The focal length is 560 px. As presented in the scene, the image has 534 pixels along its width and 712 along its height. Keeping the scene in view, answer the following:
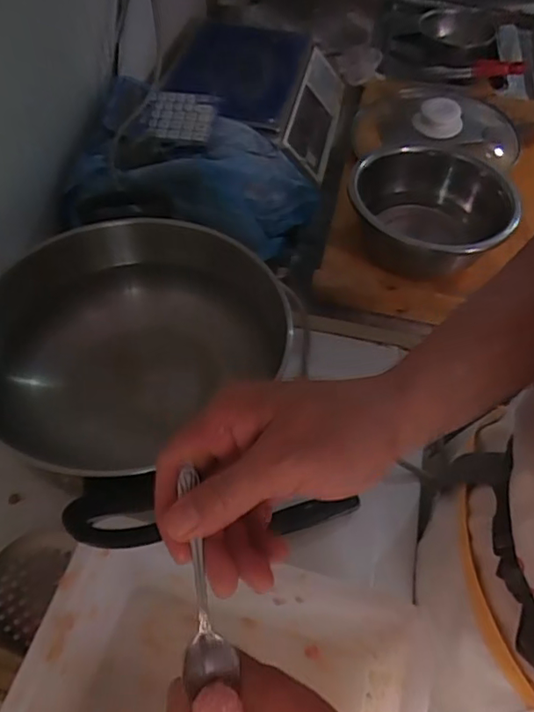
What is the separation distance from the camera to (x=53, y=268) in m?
0.57

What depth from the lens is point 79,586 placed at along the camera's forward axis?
44.0 cm

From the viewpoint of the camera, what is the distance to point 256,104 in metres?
0.96

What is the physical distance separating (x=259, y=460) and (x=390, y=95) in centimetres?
102.7

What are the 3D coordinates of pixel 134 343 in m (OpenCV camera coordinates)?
(-0.140, -0.014, 0.595)

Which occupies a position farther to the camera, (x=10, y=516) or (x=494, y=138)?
(x=494, y=138)

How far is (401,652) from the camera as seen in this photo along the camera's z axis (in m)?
0.43

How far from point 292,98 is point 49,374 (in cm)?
75.5

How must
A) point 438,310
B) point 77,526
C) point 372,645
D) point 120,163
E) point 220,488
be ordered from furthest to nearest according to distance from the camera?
point 438,310, point 120,163, point 372,645, point 77,526, point 220,488

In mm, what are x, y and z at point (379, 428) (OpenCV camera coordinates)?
(55, 35, 272)

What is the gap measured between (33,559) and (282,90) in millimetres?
885

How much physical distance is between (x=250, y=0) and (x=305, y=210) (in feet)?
1.97

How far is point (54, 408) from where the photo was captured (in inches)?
19.94

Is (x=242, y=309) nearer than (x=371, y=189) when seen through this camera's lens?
Yes

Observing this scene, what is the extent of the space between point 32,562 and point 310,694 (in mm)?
345

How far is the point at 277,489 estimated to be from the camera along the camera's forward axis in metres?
0.27

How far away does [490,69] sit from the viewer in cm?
123.8

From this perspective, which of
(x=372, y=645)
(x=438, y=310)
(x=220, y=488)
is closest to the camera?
(x=220, y=488)

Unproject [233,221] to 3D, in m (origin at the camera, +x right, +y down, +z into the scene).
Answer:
(-0.045, -0.178, 0.744)

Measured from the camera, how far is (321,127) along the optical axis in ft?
3.57

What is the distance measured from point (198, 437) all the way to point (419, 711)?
0.27 m

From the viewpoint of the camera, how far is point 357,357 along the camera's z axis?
76.0cm

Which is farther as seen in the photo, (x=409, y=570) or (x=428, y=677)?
(x=409, y=570)
